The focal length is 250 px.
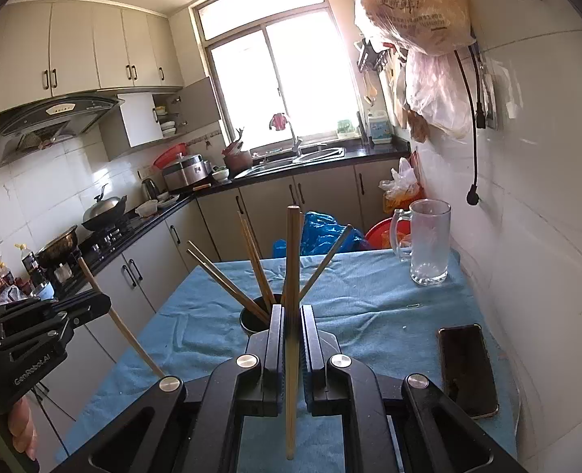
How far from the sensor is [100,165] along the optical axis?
53.97 inches

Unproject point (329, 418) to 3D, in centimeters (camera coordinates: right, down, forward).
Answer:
(5.1, 23.3, 25.6)

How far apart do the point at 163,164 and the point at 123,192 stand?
0.412 m

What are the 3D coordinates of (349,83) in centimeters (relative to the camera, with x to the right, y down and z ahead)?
(45.9, -121.0, 165.9)

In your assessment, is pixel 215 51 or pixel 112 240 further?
pixel 215 51

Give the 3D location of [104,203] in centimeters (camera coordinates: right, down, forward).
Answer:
(-107.2, -20.1, 112.8)

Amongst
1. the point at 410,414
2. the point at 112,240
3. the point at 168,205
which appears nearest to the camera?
the point at 410,414

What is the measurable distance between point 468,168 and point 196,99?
2111mm

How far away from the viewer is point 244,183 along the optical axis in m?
1.557

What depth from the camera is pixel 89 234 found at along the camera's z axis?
125.2cm

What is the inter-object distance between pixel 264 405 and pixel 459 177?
0.803 metres

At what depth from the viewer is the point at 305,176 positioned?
145.1cm

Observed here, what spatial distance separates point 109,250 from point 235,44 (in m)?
1.926

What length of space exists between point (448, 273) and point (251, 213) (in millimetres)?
1364

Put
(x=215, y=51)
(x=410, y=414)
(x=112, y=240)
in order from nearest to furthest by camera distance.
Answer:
(x=410, y=414)
(x=112, y=240)
(x=215, y=51)

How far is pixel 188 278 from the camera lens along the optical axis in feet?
2.229

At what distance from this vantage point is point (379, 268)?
0.522 metres

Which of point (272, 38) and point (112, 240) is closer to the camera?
point (112, 240)

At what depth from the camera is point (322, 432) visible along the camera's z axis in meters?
0.239

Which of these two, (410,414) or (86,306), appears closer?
(410,414)

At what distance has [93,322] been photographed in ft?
2.621

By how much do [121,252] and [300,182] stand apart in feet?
3.552

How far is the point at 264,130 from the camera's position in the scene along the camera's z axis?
6.531 feet
